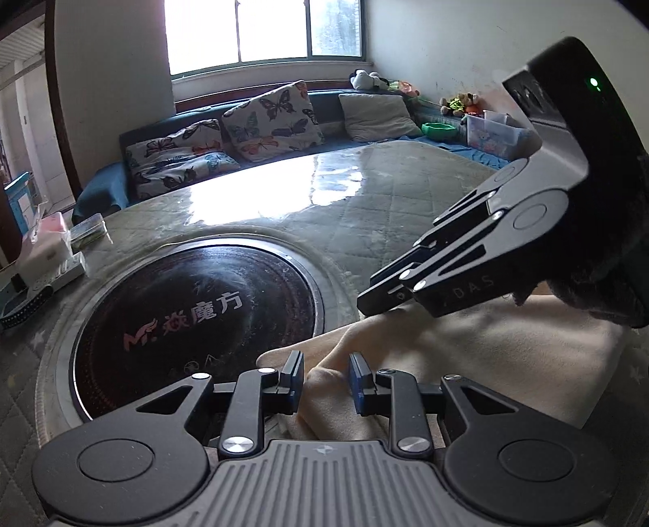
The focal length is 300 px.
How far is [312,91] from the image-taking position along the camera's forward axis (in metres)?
2.043

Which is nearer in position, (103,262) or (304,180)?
(103,262)

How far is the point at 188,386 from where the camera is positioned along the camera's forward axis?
86 millimetres

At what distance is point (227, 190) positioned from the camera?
17.33 inches

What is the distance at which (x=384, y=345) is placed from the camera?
0.176 metres

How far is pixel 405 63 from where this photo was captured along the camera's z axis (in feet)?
7.249

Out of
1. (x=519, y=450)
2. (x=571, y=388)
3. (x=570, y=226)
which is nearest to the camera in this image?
(x=519, y=450)

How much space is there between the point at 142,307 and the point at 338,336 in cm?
18.8

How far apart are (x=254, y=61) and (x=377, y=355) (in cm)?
295.5

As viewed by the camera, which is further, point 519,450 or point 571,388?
point 571,388

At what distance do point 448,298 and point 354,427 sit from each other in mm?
76

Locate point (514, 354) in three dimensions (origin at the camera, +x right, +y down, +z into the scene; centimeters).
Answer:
(11.9, 4.4, 16.3)

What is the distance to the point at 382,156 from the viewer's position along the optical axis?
548mm

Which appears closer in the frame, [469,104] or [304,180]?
[304,180]

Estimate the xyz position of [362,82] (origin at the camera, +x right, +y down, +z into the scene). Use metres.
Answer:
(0.270, -1.644, 2.030)

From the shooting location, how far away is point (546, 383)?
0.146 m

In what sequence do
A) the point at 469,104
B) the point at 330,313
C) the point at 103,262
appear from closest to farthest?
the point at 330,313 < the point at 103,262 < the point at 469,104

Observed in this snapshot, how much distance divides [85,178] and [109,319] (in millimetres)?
1936

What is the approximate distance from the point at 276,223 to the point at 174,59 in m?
2.665

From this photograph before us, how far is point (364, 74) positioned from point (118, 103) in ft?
6.060

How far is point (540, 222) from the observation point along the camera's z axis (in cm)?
9.6

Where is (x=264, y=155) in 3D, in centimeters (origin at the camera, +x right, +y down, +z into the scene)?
(-38.2, -77.5, 164.6)

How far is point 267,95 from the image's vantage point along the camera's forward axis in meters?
1.618
